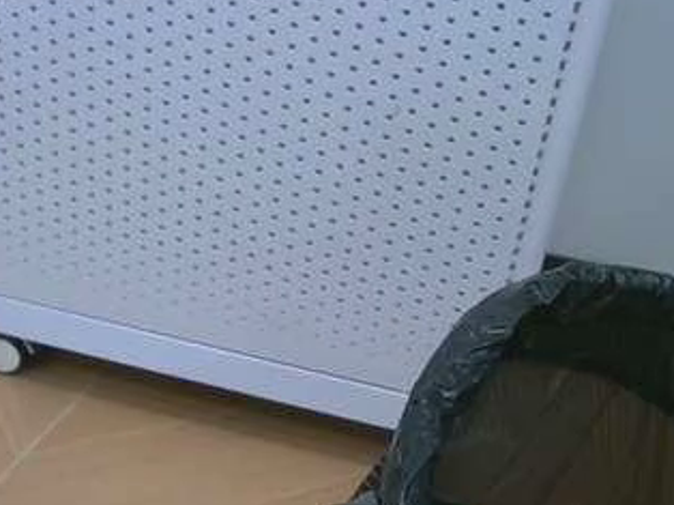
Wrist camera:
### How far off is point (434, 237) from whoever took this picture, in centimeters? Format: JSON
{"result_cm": 71.2}

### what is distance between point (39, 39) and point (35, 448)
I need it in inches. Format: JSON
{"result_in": 14.5}

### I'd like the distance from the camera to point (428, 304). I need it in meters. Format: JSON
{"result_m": 0.736}

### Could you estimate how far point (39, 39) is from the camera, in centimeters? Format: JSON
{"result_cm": 73.6}

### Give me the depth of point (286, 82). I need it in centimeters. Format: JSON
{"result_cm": 69.5}

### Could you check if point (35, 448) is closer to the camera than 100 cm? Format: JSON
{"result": true}

